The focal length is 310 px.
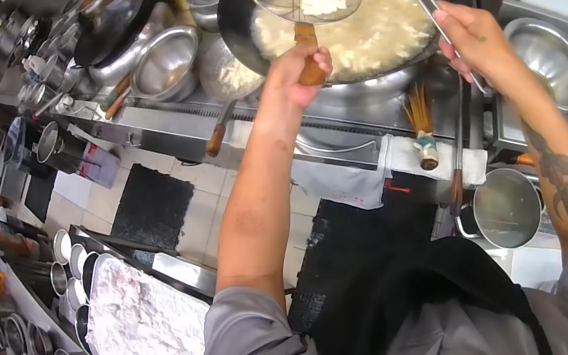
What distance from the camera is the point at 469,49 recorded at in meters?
0.261

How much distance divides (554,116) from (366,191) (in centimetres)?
75.4

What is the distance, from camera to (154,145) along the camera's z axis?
1.714m

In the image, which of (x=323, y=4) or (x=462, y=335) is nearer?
(x=462, y=335)

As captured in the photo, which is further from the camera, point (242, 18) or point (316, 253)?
point (316, 253)

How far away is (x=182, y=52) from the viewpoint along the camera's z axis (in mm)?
1043

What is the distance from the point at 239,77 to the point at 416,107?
1.875ft

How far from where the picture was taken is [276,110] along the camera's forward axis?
0.389 m

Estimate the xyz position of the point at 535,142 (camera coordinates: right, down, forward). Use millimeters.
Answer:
(279, -35, 254)

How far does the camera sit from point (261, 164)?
38.4 cm

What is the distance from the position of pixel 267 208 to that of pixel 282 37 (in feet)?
1.932

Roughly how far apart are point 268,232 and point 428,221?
124.3 cm

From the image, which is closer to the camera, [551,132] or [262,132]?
[551,132]

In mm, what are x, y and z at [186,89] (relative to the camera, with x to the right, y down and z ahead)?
(-352, -295, 1002)

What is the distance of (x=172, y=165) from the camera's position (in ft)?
6.228

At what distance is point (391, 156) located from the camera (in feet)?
2.391

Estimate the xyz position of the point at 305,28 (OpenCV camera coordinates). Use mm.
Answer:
(30, -272, 511)

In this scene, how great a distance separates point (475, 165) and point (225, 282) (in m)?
0.653

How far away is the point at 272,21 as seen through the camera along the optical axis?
0.815 metres

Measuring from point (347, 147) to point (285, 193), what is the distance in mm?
364

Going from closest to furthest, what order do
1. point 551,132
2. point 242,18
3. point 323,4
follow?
point 551,132, point 323,4, point 242,18

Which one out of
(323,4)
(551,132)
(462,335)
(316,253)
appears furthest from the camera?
(316,253)

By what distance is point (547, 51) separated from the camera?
53.5 centimetres
